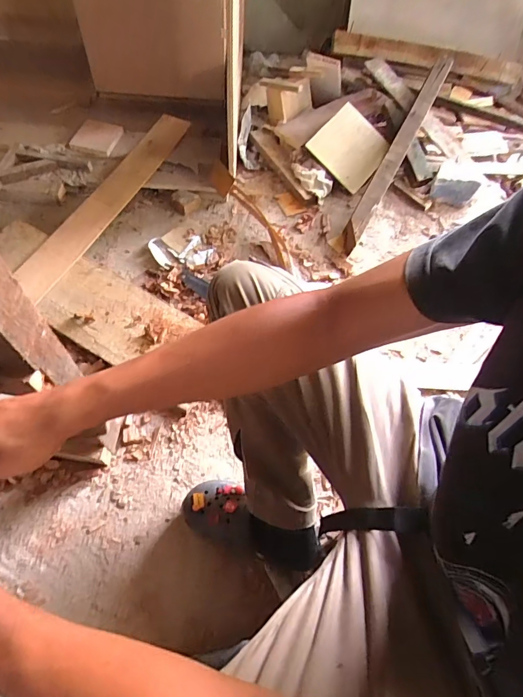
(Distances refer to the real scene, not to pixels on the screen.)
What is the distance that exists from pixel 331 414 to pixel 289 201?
2.793ft

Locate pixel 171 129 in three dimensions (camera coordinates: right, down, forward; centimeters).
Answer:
(-26.6, -64.4, 120.7)

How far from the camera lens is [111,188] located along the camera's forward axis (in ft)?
3.678

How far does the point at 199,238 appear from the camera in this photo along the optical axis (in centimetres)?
112.0

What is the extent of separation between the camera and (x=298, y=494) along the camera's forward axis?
64.0 cm

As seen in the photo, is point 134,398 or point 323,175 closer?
point 134,398

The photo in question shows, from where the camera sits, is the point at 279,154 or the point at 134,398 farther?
the point at 279,154

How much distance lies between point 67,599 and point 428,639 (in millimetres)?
591

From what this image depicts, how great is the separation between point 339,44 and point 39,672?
1714 mm

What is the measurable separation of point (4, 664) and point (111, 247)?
945mm

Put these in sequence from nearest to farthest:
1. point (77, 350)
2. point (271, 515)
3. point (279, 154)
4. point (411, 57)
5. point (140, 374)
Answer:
point (140, 374), point (271, 515), point (77, 350), point (279, 154), point (411, 57)

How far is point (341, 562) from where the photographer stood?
1.370 feet

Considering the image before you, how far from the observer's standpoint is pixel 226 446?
837mm

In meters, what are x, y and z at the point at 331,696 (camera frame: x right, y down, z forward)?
(0.054, 0.267, 0.314)

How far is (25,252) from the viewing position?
1.018 m

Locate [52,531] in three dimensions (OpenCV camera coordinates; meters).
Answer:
(-0.378, 0.329, 0.740)

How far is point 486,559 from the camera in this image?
1.101 ft

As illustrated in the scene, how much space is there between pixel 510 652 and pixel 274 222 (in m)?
1.051

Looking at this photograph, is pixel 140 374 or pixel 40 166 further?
pixel 40 166

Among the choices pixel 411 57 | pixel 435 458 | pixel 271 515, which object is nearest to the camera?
pixel 435 458

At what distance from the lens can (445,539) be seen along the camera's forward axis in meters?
0.358

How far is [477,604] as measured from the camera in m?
0.344

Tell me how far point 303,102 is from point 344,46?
33.5 centimetres
